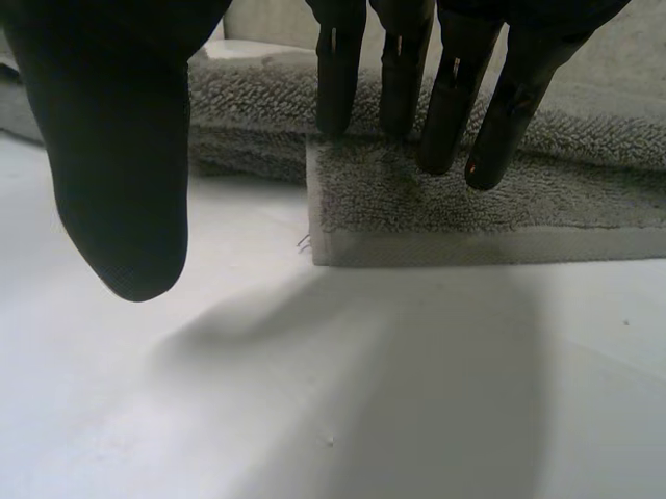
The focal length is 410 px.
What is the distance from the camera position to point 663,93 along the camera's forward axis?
50.5 cm

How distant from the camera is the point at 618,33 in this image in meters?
0.506

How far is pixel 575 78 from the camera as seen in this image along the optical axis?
55.0cm

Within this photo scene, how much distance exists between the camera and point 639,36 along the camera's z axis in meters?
0.496

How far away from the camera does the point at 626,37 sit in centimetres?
50.3
